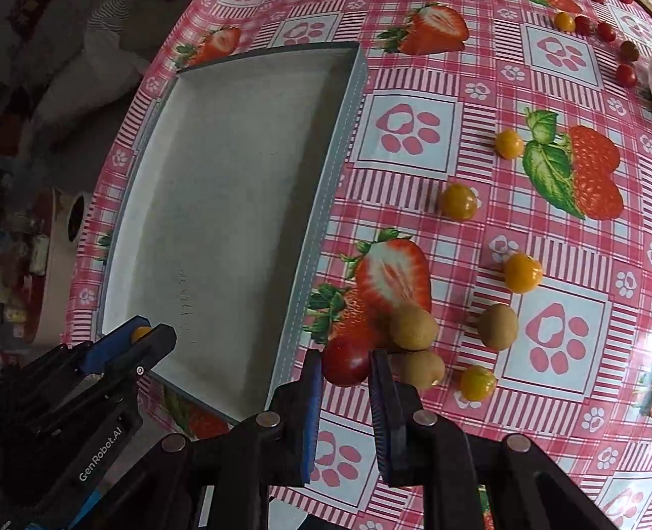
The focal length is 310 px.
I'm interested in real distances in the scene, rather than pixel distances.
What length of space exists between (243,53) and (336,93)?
10.2 centimetres

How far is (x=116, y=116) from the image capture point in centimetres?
134.2

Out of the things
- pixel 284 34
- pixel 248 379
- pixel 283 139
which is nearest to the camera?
pixel 248 379

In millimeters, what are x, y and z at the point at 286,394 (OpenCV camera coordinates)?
(-12, 39, 89)

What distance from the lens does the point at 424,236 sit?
0.190m

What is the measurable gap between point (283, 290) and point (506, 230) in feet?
0.504

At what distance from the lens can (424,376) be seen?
156 millimetres

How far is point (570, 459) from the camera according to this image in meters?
0.128

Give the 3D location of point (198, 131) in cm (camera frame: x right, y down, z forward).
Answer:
(-12.8, -13.3, 27.3)

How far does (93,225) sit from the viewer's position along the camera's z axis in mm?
257

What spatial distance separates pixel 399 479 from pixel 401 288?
13.7cm

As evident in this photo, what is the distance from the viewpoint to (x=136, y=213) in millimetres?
270

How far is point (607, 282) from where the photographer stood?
140mm

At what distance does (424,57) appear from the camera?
206 millimetres

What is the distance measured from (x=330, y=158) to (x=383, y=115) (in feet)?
0.211

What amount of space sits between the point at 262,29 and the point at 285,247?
0.897ft

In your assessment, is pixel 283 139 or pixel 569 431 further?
pixel 283 139

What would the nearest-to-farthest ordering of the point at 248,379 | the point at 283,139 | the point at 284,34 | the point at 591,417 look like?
the point at 591,417, the point at 248,379, the point at 283,139, the point at 284,34

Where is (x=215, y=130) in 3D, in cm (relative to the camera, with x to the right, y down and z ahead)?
(-10.6, -12.8, 26.5)

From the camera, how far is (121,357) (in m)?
0.139

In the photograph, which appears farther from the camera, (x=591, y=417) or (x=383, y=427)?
(x=591, y=417)

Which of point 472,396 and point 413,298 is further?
point 413,298

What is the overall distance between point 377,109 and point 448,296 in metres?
0.147
